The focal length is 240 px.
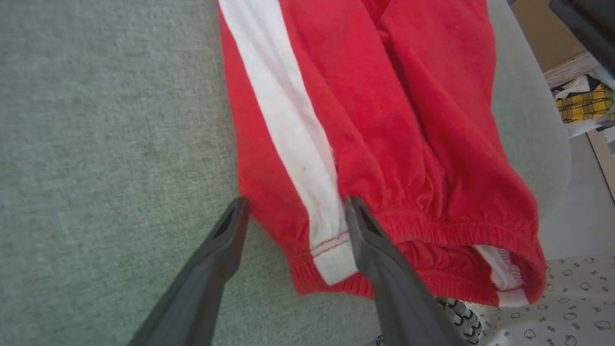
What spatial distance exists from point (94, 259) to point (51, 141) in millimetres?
46

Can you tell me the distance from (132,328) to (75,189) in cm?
5.7

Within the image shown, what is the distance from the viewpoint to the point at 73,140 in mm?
88

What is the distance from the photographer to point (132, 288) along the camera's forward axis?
92mm

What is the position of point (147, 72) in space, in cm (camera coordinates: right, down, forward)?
(-6.9, -4.3, 10.3)

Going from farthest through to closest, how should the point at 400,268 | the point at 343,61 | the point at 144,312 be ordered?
1. the point at 343,61
2. the point at 144,312
3. the point at 400,268

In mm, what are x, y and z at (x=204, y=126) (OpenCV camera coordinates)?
(-47, -21, 111)

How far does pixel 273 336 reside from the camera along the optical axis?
0.377 ft

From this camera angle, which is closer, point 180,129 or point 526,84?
point 180,129

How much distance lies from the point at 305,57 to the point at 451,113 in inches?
3.77

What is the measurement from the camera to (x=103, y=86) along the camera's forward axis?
95 millimetres

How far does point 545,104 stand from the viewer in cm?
32.9

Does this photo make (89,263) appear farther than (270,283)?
No

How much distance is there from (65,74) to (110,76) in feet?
0.049

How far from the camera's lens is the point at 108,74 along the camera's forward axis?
0.096 metres

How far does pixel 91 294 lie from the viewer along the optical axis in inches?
3.41

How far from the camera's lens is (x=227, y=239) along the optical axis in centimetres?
8.1

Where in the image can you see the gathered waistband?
[437, 229]
